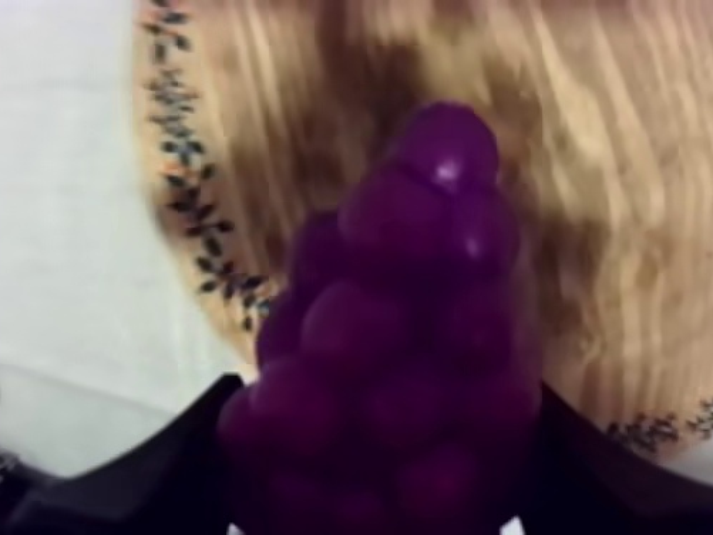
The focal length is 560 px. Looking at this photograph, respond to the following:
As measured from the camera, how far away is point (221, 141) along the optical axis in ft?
0.665

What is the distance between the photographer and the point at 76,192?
23.6 cm

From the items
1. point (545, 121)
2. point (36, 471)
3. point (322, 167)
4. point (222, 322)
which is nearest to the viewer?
point (545, 121)

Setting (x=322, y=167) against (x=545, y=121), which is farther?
(x=322, y=167)

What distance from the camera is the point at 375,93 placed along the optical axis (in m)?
0.185

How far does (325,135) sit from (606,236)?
0.355 ft

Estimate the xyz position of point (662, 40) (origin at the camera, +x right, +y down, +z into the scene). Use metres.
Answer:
(0.100, -0.076, 0.152)

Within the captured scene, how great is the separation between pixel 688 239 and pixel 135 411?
0.931 feet

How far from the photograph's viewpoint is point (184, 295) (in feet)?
0.801

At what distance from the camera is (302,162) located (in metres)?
0.201

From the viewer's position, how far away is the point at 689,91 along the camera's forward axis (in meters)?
0.156

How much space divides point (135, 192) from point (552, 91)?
17.4cm

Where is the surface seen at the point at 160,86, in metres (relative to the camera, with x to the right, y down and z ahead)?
(-0.077, -0.070, 0.197)

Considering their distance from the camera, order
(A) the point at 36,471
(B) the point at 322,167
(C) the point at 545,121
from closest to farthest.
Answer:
(C) the point at 545,121
(B) the point at 322,167
(A) the point at 36,471

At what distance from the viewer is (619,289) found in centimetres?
19.1

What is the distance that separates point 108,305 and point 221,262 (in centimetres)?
8.1

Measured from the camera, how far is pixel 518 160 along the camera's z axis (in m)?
0.183

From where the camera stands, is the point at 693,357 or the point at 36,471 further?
the point at 36,471

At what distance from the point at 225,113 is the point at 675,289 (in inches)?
7.19

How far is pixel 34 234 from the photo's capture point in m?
0.253

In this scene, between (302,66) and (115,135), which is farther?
(115,135)

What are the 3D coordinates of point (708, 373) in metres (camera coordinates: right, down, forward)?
(0.143, 0.044, 0.191)

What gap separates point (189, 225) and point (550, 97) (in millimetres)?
146
